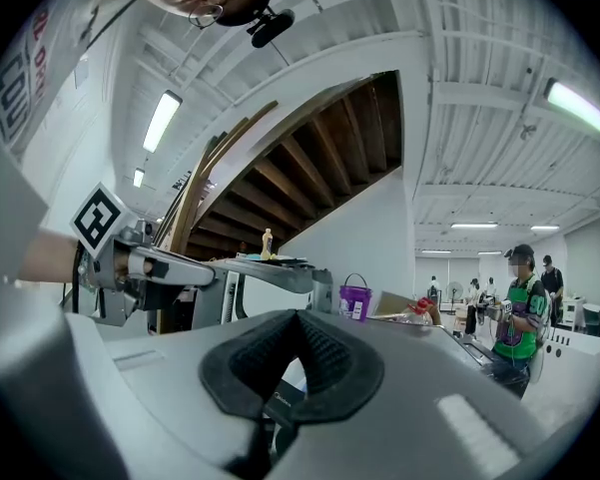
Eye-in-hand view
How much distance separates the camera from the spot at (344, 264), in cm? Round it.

The spot at (344, 264) sits about 178 cm away.

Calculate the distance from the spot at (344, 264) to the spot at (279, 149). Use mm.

Around 1431 mm, point to point.

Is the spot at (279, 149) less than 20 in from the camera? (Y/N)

N

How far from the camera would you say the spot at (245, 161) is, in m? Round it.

Roughly 1.04 m from the viewpoint.

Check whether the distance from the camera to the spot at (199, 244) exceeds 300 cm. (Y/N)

N

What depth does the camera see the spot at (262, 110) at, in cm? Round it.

Roughly 103 cm from the viewpoint.

